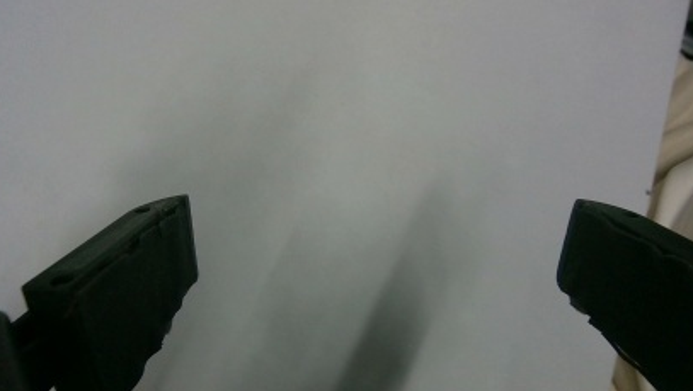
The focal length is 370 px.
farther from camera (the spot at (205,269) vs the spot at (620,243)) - The spot at (205,269)
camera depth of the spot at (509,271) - 5.9 inches
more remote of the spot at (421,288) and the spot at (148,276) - The spot at (421,288)
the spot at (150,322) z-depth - 2.8 inches
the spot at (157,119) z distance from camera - 5.8 inches
